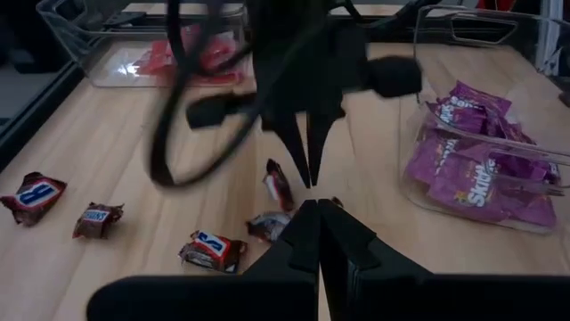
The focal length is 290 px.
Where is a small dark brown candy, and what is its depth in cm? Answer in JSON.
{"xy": [101, 215], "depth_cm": 24.5}
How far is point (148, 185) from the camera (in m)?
0.30
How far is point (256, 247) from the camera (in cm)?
25.4
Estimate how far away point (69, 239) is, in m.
0.26
